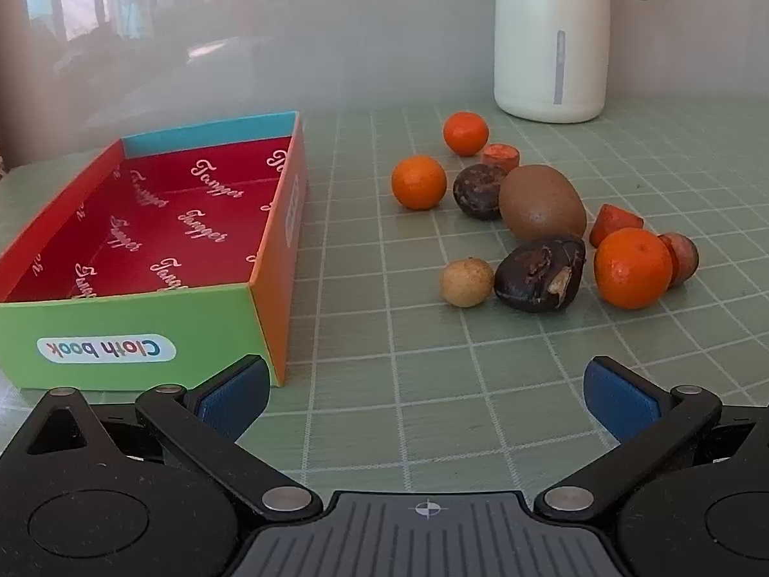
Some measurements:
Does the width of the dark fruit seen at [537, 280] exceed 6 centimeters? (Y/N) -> N.
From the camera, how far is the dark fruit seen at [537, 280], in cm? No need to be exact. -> 23 centimeters.
